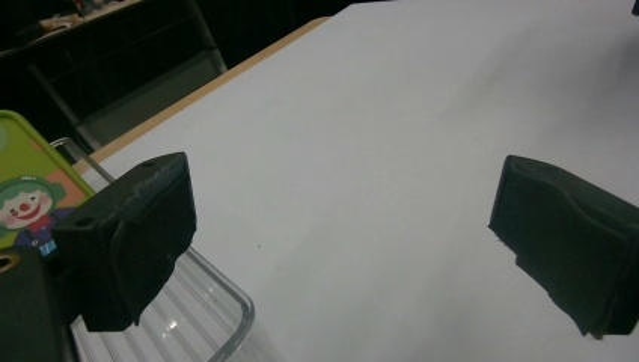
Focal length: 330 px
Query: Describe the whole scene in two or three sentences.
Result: A white surface with a light wooden-looking edge fills most of the view, and two dark gripper fingers reach in from the left and right. On the left are a clear ridged plastic tray and a bright green item decorated with a smiling clown. The background beyond the table is dark, with a few indistinct things at the top left.
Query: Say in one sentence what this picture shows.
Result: A robot gripper's two dark fingers are held over a mostly bare white tabletop, with a clear plastic tray and a green item with a cartoon clown on it at the left.
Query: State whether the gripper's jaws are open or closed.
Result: The gripper's jaws are wide open.
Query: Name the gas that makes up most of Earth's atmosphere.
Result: Nitrogen
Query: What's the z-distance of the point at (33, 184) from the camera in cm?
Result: 22.7
